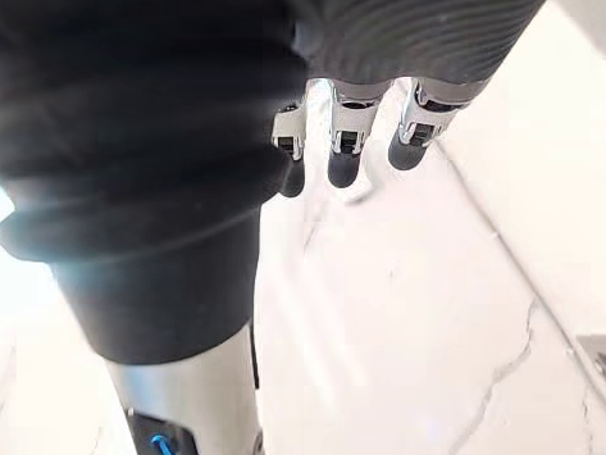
Question: Taking depth into account, what's the distance between the point at (x=424, y=388) and the point at (x=269, y=146)? Report lengths in millimeters. Leave out the unit.
Answer: 654

Question: Taking depth into account, what's the distance between the point at (x=311, y=219) and the point at (x=204, y=330)? Report lengths in millimeters. Leave out the unit.
Answer: 705

Question: Taking depth into account, what's the distance between the point at (x=156, y=441) and the point at (x=381, y=432)? Report lengths in millimeters. Leave out the unit.
Answer: 646

Question: Tell me how far into the scene the point at (x=424, y=388) sits, measured from the camera. Report lengths in millimeters. Leave out the unit.
Answer: 624

